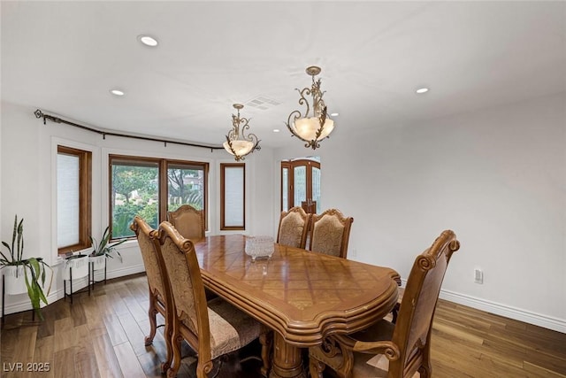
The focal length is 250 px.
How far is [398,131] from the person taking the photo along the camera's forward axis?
12.1ft

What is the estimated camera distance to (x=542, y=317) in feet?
8.54

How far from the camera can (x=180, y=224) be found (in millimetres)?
3533

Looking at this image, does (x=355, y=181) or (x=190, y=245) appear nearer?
(x=190, y=245)

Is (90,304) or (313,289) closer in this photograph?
(313,289)

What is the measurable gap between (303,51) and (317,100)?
39 cm

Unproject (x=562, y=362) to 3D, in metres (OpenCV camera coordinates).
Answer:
(2.25, 1.40, 2.05)

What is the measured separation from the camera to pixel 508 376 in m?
1.89

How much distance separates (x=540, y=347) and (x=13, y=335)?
4809 mm

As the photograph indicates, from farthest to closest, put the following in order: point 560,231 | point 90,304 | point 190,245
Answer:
point 90,304 → point 560,231 → point 190,245

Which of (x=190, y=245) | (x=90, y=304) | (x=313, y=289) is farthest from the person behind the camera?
(x=90, y=304)

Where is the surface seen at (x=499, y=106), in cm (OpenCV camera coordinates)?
(244, -93, 286)

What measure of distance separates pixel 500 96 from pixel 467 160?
788 mm

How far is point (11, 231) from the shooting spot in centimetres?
280

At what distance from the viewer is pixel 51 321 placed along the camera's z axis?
104 inches

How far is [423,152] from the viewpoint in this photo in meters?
3.45

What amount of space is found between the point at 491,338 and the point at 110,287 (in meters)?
4.59

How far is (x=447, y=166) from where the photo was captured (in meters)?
3.24

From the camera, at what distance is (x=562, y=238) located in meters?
2.51

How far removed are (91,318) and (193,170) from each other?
2.92 metres

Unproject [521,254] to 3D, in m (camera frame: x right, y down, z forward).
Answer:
(2.56, 0.70, 2.73)

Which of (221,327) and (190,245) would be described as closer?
(190,245)

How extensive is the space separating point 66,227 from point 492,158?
5.47 metres
